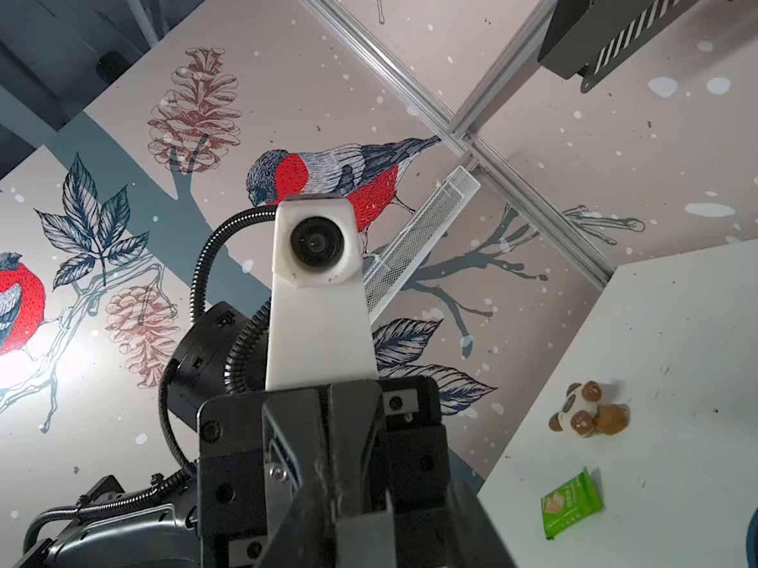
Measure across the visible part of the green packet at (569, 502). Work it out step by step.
Actual size ~ 7.5 cm
Edges: (543, 518), (594, 488)
Size in the image = sqrt((594 - 543)**2 + (518 - 488)**2) = 59 px
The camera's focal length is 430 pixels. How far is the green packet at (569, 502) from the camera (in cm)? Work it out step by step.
Depth = focal length * actual size / size in the image = 430 * 7.5 / 59 = 54.7 cm
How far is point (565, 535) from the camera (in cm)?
52.2
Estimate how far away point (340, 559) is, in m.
0.09
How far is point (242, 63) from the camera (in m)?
0.84
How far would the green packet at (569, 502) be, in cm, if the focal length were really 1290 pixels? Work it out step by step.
Depth = focal length * actual size / size in the image = 1290 * 7.5 / 59 = 164.0 cm
